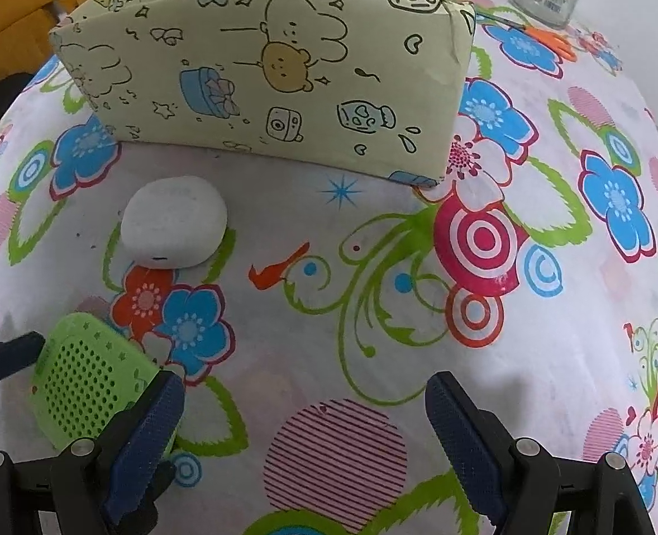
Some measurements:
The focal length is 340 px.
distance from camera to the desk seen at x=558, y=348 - 138 millimeters
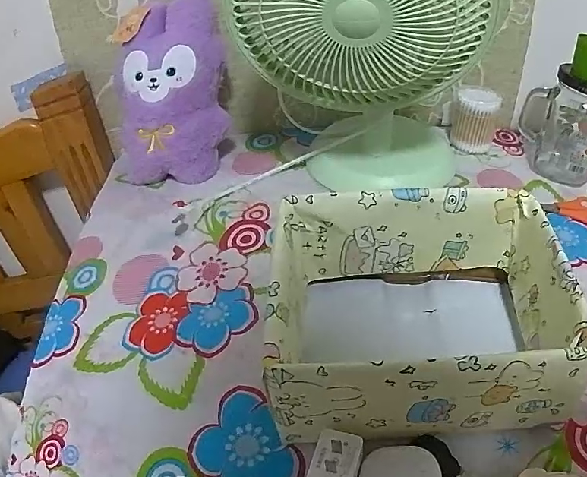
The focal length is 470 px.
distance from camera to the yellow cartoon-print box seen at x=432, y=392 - 239 millimeters
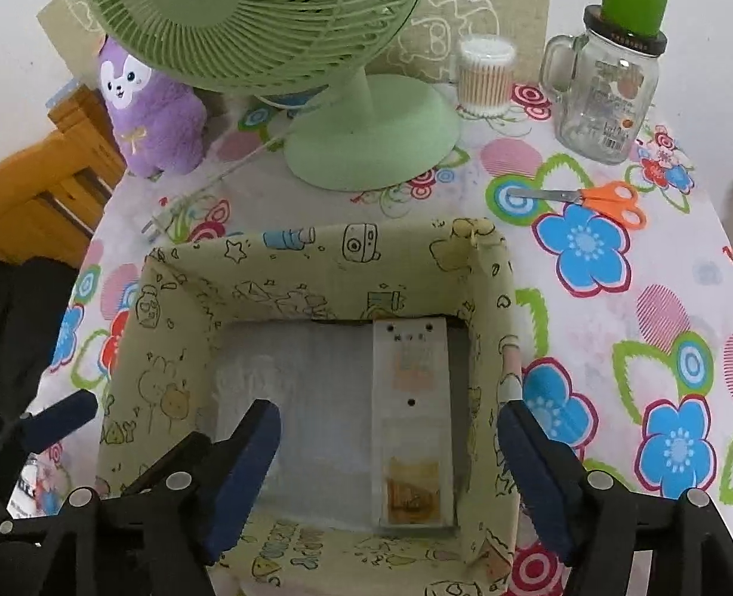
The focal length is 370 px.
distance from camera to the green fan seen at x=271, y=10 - 134 millimeters
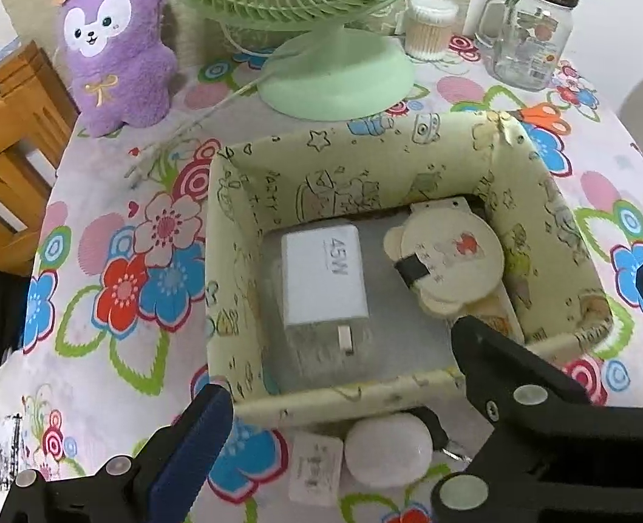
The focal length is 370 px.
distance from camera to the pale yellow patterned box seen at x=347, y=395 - 142 millimeters
